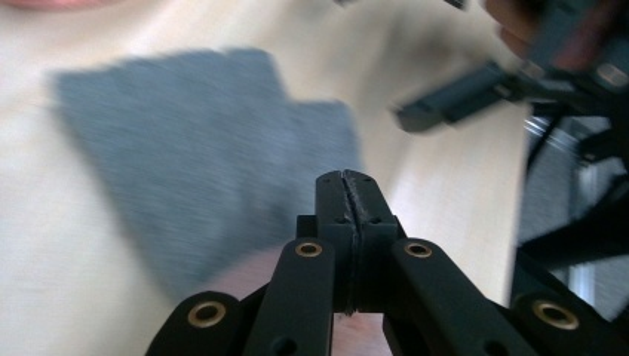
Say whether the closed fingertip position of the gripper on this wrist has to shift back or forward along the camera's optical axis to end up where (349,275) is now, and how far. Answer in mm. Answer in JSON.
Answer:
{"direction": "back", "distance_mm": 30}

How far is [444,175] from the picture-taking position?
190 millimetres

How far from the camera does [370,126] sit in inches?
7.39

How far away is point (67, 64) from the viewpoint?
0.15 meters

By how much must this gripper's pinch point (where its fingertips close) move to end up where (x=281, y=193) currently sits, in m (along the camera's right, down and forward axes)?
(-0.026, 0.000, 0.045)

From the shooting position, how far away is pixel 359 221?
0.277 feet

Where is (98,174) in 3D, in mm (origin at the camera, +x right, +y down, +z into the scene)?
(-92, -2, 137)

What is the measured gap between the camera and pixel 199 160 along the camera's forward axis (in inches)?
5.97

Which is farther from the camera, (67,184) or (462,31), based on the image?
(462,31)

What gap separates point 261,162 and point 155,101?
59mm

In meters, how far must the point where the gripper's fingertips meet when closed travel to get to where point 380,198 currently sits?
0.02

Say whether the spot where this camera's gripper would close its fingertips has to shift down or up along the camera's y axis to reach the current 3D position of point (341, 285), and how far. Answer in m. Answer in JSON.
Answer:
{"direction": "down", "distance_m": 0.020}

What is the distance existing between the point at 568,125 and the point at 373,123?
4.806 feet

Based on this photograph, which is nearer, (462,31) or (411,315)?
(411,315)

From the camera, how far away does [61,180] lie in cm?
13.2

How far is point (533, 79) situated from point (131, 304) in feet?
0.56

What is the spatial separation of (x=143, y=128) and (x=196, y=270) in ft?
0.23

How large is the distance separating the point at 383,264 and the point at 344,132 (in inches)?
4.34

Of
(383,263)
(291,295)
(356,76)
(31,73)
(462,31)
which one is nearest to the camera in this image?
(291,295)

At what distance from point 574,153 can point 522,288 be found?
1.27m

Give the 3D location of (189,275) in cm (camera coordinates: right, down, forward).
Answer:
(-5.2, 4.0, 13.4)

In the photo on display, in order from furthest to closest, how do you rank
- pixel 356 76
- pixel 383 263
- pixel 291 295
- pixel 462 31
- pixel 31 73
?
pixel 462 31 → pixel 356 76 → pixel 31 73 → pixel 383 263 → pixel 291 295

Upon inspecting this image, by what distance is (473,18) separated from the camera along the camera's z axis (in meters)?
0.25

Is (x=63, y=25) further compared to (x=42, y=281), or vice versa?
(x=63, y=25)

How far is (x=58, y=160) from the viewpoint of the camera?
13.4cm

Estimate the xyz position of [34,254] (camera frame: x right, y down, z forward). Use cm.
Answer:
(-10.6, 2.9, 12.1)

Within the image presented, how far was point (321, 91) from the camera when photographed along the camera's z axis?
0.19 meters
